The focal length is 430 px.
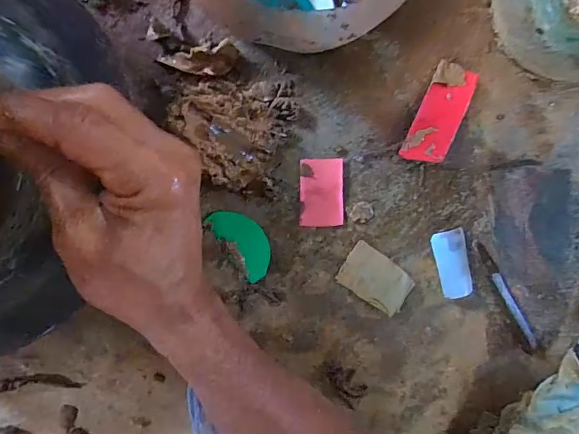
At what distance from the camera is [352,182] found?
46.6 cm

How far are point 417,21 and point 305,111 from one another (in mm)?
155

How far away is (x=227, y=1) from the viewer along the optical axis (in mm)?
330

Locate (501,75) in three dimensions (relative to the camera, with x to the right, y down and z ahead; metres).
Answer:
(0.231, -0.154, 0.470)

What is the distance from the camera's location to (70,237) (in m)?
0.20

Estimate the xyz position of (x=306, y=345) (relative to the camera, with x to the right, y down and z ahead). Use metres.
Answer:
(0.019, 0.142, 0.474)

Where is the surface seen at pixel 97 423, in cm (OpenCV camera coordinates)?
(-20.2, 21.7, 45.1)

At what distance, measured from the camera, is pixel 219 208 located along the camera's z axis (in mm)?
448

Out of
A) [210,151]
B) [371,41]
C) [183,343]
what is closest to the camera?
[183,343]

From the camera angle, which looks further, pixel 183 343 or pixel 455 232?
pixel 455 232

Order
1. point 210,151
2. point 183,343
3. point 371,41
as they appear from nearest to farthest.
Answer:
point 183,343, point 210,151, point 371,41

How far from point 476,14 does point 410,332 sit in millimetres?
356

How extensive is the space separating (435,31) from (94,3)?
0.35 m

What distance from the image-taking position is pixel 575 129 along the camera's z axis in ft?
1.60

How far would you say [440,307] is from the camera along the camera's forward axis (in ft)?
1.61

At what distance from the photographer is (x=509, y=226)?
1.525ft

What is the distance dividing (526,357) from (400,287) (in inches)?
6.89

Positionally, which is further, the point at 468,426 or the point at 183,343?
the point at 468,426

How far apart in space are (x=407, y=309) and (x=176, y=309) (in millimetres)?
326

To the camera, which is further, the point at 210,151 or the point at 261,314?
the point at 261,314

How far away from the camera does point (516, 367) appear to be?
49.8cm

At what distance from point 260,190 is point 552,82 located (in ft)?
1.13

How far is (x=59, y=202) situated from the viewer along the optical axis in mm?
201
